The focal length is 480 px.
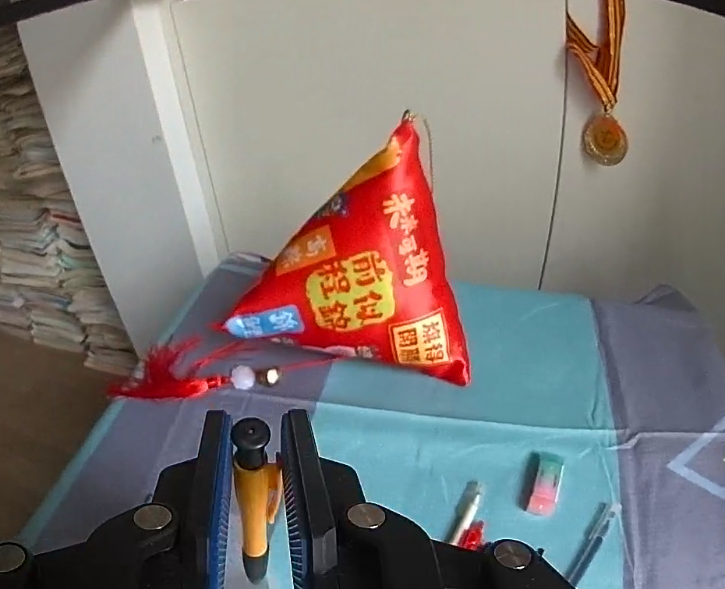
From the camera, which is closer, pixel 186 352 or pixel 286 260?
pixel 286 260

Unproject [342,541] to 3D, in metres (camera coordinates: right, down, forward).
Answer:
(-0.002, 0.042, 0.075)

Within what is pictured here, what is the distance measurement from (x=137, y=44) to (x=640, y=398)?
690 mm

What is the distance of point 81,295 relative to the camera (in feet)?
3.185

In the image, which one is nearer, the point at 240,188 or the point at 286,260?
the point at 286,260

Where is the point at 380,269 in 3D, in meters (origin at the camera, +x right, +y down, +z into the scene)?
(0.013, -0.018, 0.345)

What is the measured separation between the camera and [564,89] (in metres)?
0.528

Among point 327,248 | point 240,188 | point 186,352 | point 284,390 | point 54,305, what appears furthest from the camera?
point 54,305

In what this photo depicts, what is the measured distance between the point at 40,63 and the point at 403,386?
0.682m

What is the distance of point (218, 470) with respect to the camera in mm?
89

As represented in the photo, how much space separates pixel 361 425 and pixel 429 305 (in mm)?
105

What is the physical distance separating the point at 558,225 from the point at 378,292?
41.2 cm

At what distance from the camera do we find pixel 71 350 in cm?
113.2

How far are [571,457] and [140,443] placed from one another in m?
0.340

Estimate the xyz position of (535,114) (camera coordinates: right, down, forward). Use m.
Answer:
(0.229, -0.223, 0.557)

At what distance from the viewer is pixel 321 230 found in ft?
1.162

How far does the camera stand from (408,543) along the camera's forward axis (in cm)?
7.1

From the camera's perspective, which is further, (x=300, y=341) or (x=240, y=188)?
(x=240, y=188)

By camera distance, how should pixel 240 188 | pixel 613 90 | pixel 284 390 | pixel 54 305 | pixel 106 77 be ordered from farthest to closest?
pixel 54 305, pixel 240 188, pixel 106 77, pixel 613 90, pixel 284 390

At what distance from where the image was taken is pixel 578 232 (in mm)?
641

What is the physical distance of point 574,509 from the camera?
0.297m

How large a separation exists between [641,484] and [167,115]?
2.267ft

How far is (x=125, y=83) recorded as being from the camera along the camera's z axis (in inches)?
21.87
